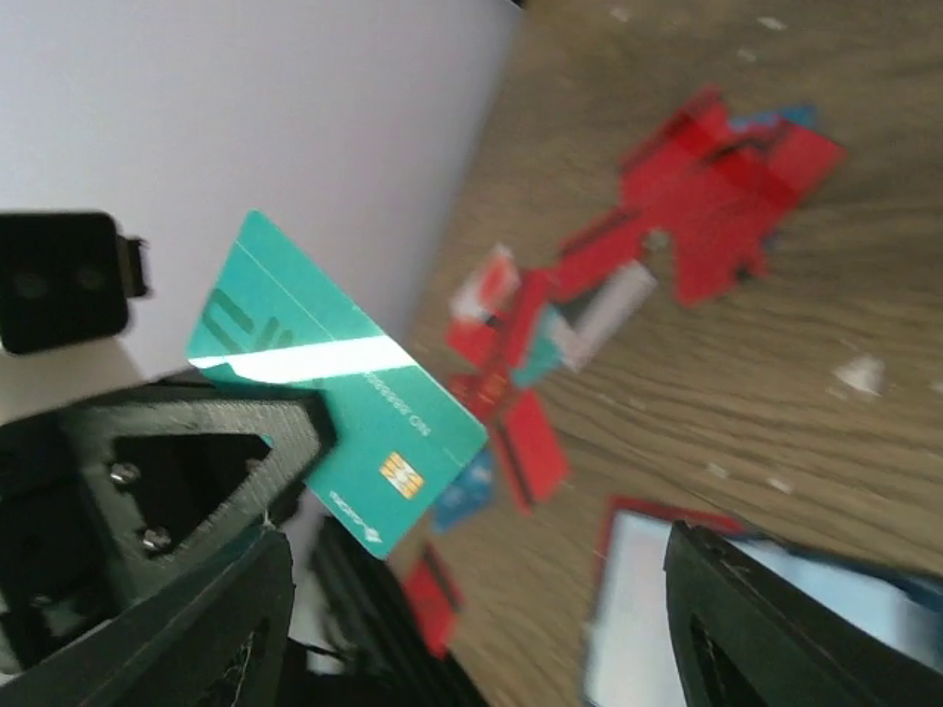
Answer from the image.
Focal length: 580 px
1. Between the blue VIP card at (469, 494) and the teal credit card at (276, 324), which would max() with key set to pixel x return, the blue VIP card at (469, 494) or the teal credit card at (276, 324)?
The blue VIP card
2. Pushing the blue VIP card at (469, 494) away from the teal credit card at (276, 324): right or left, camera view?
Right
3. In a depth visualization where nearer surfaces are drawn brighter, which would appear darker, the blue VIP card at (469, 494) or the teal credit card at (276, 324)?
The blue VIP card
4. If the lens is focused on the blue VIP card at (469, 494), should I tell the photographer to turn the focus farther or nearer to sharpen the teal credit card at (276, 324)?
Nearer
